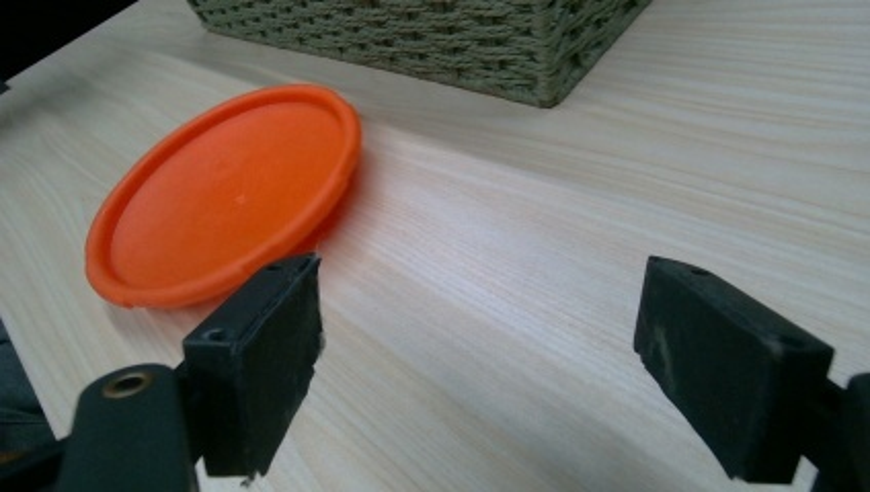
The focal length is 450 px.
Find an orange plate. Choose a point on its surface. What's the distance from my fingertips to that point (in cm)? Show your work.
Where the fingertips would meet: at (469, 272), depth ~ 11.2 cm
Orange plate: at (234, 189), depth ~ 24.2 cm
Forward = object depth - fingertip depth = 24.2 - 11.2 = 13.0 cm
Right of the fingertips ~ -11.7 cm
Down from the fingertips ~ -3.7 cm
Straight-line distance = sqrt(forward**2 + right**2 + down**2) = sqrt(13.0**2 + (-11.7)**2 + (-3.7)**2) = 17.9 cm
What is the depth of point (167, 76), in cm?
38.5
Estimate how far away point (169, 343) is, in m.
0.196
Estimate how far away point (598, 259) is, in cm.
16.0
